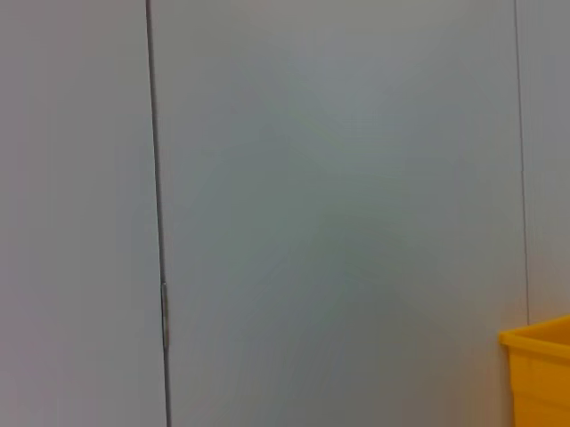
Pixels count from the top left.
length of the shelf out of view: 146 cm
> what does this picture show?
a plain grey panelled surface with part of a yellow bin in the lower right corner.
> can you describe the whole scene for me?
most of the view is a smooth, pale grey surface split into panels by thin, nearly vertical lines. a yellow plastic-looking bin pokes in at the bottom right, cut off by the edge of the picture. nothing else stands out.
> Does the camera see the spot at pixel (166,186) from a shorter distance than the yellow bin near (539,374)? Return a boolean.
True
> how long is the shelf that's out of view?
146 cm
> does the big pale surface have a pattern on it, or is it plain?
plain, with thin vertical seams
